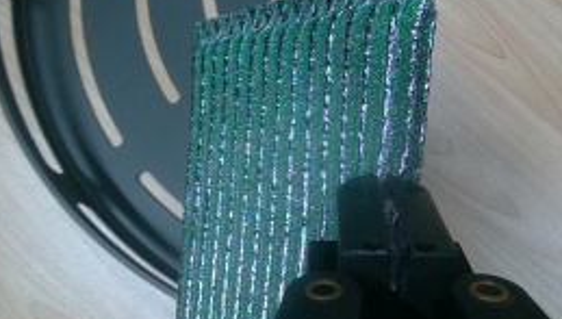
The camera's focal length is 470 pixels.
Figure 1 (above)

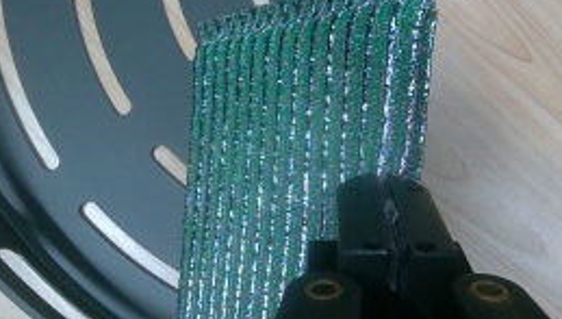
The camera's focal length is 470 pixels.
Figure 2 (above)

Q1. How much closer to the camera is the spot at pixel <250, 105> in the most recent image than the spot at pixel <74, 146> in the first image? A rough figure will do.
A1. 5 inches.

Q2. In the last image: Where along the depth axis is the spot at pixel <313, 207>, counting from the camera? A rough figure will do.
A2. Approximately 5 inches.

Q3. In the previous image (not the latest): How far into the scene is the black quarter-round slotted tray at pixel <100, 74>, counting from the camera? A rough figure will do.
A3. Approximately 11 inches.

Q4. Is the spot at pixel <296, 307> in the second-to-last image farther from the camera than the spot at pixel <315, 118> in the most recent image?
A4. No.

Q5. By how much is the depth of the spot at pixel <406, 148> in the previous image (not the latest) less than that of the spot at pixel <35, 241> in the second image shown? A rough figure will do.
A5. 4 inches.

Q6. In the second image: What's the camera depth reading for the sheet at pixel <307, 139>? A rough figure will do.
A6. Approximately 5 inches.

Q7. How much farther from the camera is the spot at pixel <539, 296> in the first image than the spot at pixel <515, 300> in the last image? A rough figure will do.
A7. 7 inches.

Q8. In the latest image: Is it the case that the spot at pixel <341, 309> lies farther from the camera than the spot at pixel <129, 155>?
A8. No.

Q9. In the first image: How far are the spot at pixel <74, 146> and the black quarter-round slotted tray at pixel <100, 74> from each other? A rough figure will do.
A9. Approximately 2 inches.

